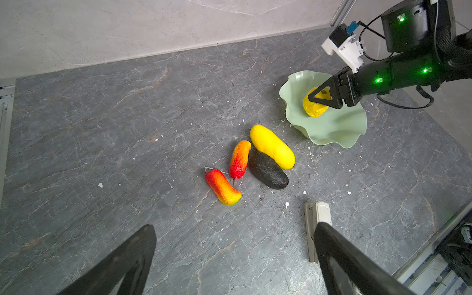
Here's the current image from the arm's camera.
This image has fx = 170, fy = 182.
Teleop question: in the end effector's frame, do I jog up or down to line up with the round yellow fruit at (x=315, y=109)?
down
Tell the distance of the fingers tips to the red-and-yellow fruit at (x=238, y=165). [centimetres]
24.7 cm
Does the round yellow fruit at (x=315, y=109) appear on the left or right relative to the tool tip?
right
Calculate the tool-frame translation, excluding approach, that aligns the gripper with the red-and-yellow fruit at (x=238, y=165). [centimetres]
0.9 cm right, 10.5 cm down
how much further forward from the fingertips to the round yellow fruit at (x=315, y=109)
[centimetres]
35.1 cm
